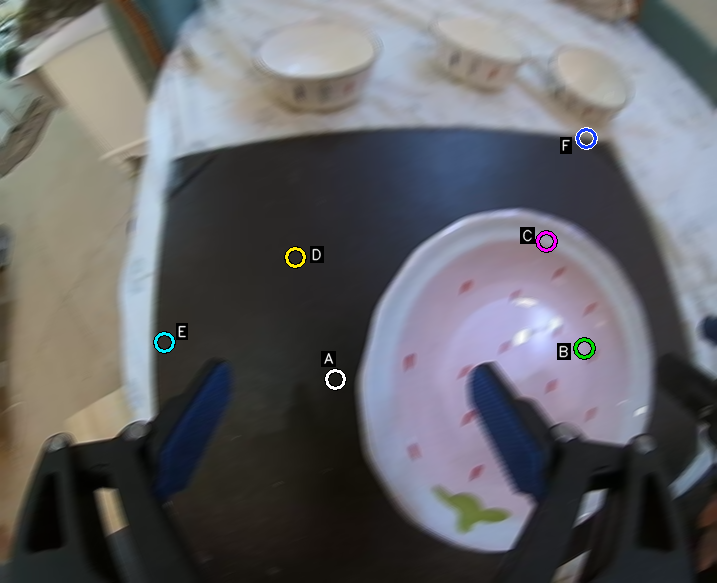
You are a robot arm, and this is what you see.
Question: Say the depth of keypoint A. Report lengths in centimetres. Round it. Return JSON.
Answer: {"answer_cm": 19}

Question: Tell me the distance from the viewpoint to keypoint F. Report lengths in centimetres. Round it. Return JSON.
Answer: {"answer_cm": 27}

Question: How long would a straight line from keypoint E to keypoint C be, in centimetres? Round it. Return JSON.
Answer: {"answer_cm": 27}

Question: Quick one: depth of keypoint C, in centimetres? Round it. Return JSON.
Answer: {"answer_cm": 18}

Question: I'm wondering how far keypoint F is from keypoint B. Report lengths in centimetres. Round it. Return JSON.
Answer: {"answer_cm": 26}

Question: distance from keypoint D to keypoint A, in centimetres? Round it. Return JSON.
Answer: {"answer_cm": 9}

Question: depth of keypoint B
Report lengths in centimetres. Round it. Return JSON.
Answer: {"answer_cm": 18}

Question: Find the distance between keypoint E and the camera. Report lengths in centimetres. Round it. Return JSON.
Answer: {"answer_cm": 19}

